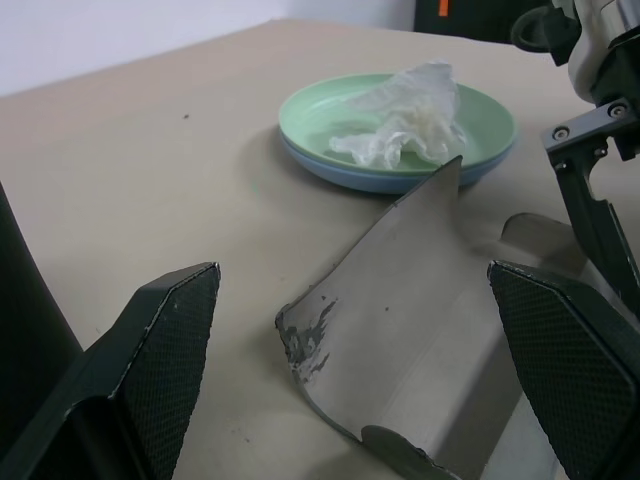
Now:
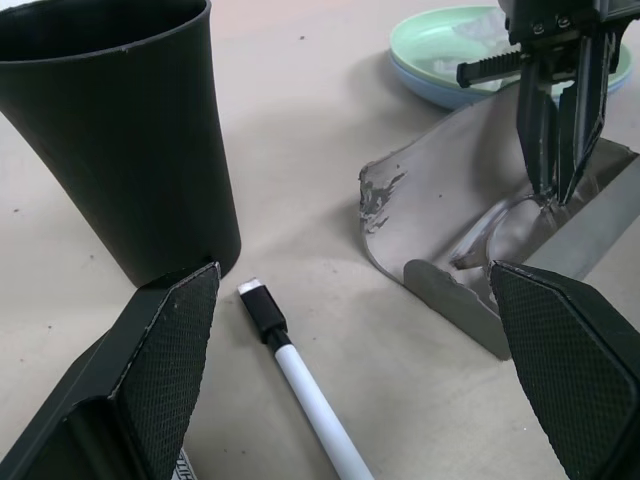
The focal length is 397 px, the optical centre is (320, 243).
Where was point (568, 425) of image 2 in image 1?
on the gripper
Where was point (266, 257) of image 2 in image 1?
hidden
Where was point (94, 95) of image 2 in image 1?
out of view
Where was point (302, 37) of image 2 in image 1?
[183, 118]
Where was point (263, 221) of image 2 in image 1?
hidden
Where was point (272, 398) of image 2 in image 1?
out of view
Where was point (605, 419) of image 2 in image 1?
on the gripper
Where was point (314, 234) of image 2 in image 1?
[232, 383]
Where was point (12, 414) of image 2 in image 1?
out of view
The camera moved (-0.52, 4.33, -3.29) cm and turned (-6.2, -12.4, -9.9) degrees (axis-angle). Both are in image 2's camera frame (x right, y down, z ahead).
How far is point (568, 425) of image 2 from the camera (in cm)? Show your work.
Same point in image 1: it moves with the camera, so can't triangulate
Depth ≈ 7.1 cm
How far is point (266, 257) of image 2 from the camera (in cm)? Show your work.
Same point in image 1: hidden, so can't triangulate
Depth ≈ 20.6 cm
